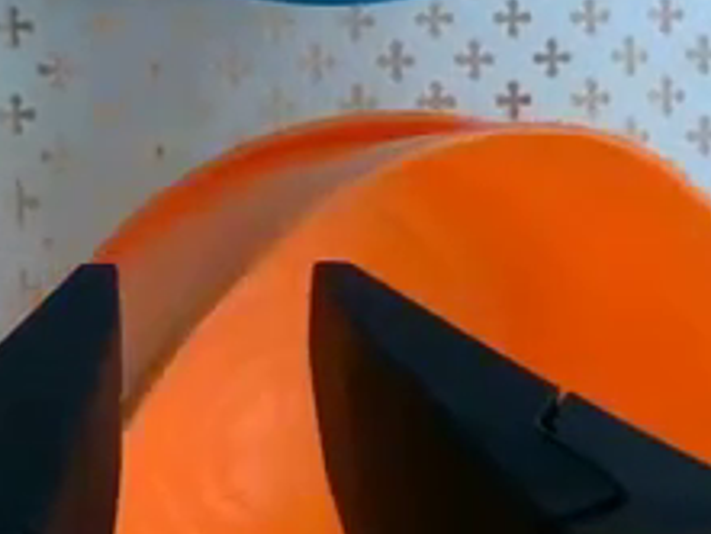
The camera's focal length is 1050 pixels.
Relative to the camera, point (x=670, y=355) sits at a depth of 174 millimetres.
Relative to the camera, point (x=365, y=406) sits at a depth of 94 millimetres.
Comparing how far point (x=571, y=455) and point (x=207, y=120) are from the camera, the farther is point (x=207, y=120).
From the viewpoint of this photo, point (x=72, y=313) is 89 millimetres away.
